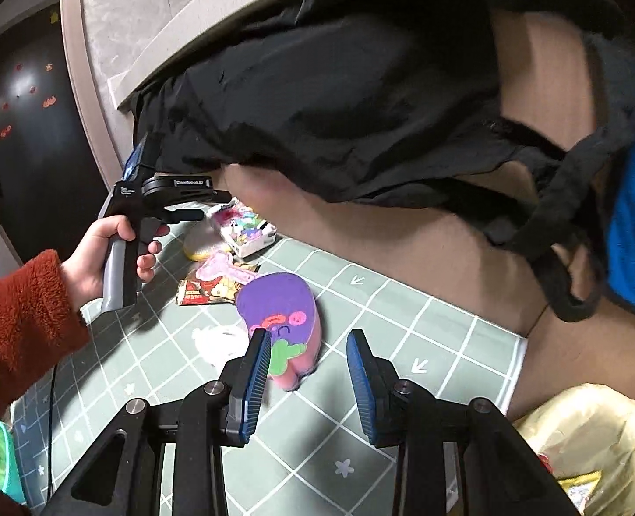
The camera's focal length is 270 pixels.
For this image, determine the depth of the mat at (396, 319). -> About 9.1 inches
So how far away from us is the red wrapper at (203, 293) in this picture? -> About 11.0 inches
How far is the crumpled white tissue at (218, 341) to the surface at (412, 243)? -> About 8.0 inches
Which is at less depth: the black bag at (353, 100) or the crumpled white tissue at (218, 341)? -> The black bag
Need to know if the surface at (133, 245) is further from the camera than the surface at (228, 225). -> No
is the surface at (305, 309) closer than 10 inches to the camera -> Yes
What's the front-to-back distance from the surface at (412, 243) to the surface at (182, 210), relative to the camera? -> About 5.0 inches
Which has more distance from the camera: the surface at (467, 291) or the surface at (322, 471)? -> The surface at (467, 291)
